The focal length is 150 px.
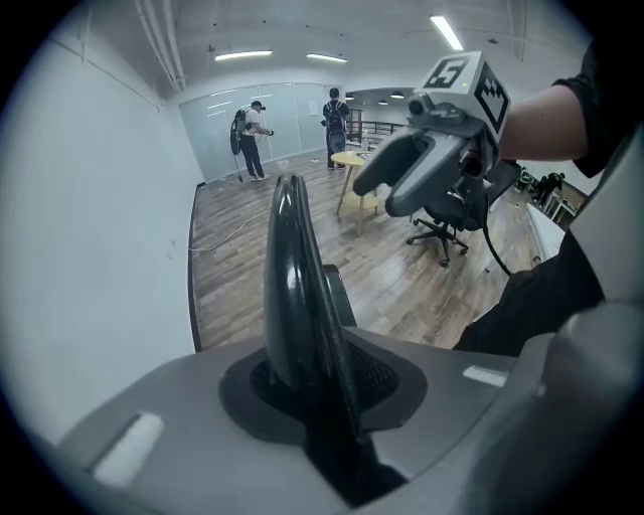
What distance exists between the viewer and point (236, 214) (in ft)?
6.585

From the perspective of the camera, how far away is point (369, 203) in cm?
139.5

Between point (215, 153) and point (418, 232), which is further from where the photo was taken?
point (215, 153)

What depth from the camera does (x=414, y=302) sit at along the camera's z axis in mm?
971

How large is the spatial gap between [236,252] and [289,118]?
455.1cm

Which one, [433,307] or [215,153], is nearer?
[433,307]

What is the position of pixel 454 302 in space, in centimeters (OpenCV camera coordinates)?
(102.7, 37.8, 91.5)

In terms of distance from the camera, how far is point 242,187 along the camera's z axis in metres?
2.755

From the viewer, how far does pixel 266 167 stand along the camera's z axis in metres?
3.638

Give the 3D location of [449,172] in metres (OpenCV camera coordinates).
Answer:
(0.091, -0.057, 0.081)

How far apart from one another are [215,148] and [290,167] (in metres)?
2.153

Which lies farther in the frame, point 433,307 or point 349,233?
point 349,233

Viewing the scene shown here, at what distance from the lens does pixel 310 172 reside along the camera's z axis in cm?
297.1

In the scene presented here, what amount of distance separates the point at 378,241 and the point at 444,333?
947mm

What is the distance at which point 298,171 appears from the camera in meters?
3.075

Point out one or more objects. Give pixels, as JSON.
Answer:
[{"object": "folding chair", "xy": [293, 283]}]

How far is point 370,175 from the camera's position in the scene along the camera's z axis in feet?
0.513

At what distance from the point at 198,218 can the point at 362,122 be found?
548.3 cm
